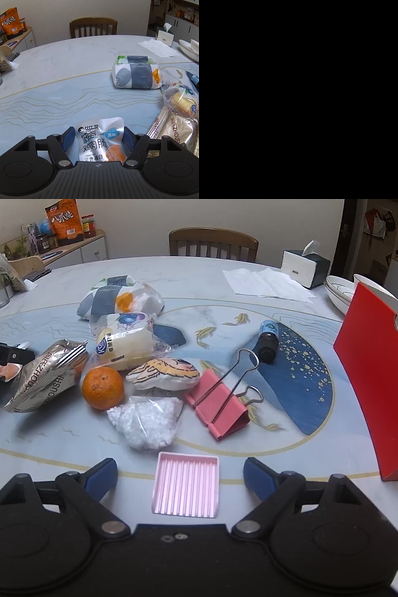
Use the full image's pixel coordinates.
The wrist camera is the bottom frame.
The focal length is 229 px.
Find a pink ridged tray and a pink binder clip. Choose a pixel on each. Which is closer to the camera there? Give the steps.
Pink ridged tray: pixel (187, 487), depth ~ 14.9 cm
Pink binder clip: pixel (217, 407), depth ~ 17.5 cm
Depths: 14.9 < 17.5
Answer: pink ridged tray
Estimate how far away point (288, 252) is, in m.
0.392
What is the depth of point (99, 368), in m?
0.182
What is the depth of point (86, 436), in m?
0.175
